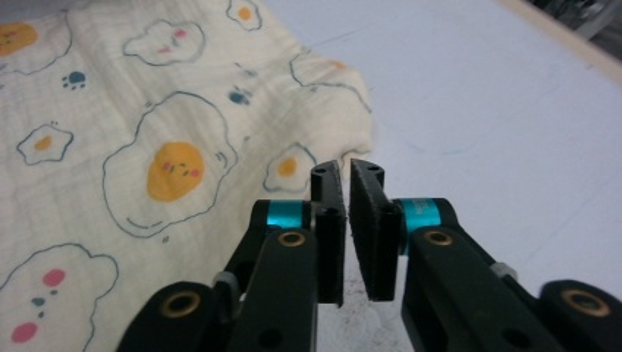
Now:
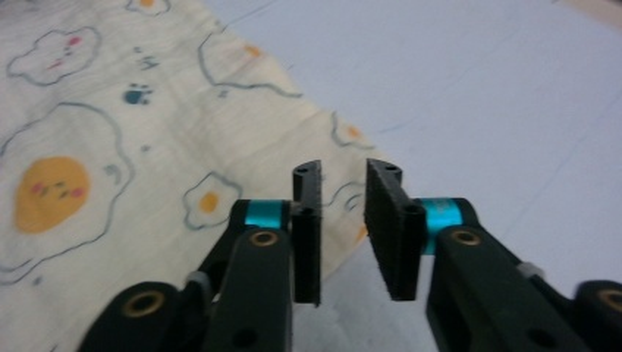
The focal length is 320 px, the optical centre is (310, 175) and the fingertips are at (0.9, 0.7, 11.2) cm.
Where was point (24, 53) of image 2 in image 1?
[136, 36]
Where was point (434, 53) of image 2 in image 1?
[487, 96]
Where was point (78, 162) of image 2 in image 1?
[196, 148]
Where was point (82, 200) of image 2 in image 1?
[199, 179]
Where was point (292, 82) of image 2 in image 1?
[369, 98]
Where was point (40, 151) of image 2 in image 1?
[167, 136]
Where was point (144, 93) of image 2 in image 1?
[245, 95]
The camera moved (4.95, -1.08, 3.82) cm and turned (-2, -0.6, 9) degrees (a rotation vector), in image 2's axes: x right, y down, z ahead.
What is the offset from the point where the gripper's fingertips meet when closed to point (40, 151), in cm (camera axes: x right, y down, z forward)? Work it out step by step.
In image 1: (167, 136)
Lens distortion: small
Without the rotation = (167, 136) rotated by (2, 0.6, -9) degrees = (165, 147)
Shift in x = 165 - 40 = 125 px
Pixels from centre = 165 - 310 = -145 px
Depth = (focal length * move right - pixels from centre * move ahead) / shift = (320 * 4.95 - (-145) * 3.82) / 125 = (1584 - (-553.9)) / 125 = 2137.9 / 125 = 17.1 cm
Right of the camera ≈ -14.6 cm
Down from the camera ≈ -1.3 cm
From the fingertips = (right, down, depth) - fingertips = (-14.6, -1.3, 17.1) - (0.9, 0.7, 11.2) = (-15.5, -2.0, 5.9) cm
If I closed now, would that point be between the fingertips? no
